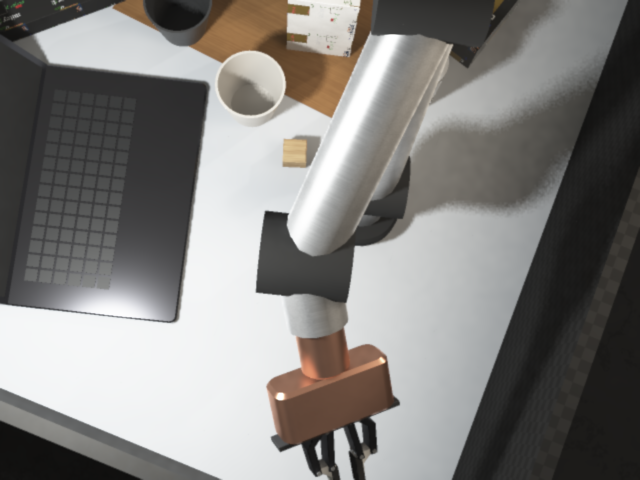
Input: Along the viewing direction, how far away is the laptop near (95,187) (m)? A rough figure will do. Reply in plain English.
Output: It's roughly 1.3 m from the lens.
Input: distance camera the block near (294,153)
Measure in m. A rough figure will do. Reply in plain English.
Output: About 1.3 m.
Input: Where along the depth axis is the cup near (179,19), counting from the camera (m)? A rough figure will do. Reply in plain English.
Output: Around 1.3 m.
